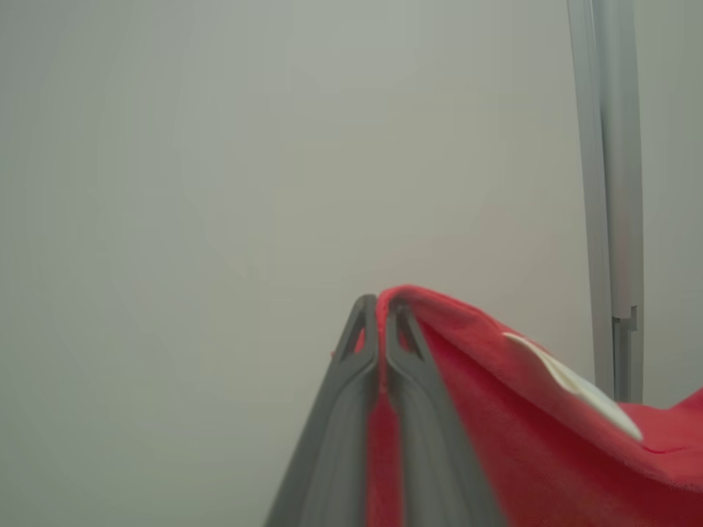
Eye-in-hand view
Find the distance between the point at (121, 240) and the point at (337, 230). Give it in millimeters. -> About 208 millimetres apart.
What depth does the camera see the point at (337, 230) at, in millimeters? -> Estimated at 373 millimetres.
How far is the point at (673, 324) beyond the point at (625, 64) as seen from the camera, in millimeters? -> Around 56 millimetres deeper.
